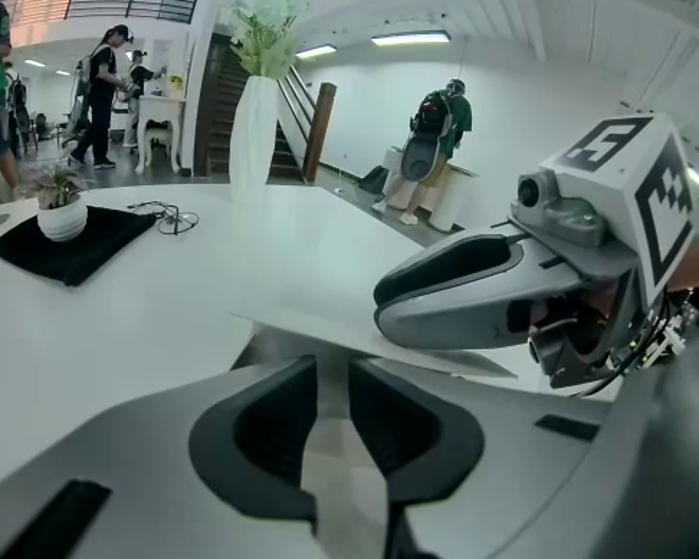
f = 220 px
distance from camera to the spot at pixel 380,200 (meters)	2.36
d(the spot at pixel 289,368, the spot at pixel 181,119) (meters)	2.62
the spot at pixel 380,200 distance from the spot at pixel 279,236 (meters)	2.28
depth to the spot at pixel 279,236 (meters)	0.29
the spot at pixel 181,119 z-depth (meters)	1.41
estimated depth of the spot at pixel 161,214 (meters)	0.22
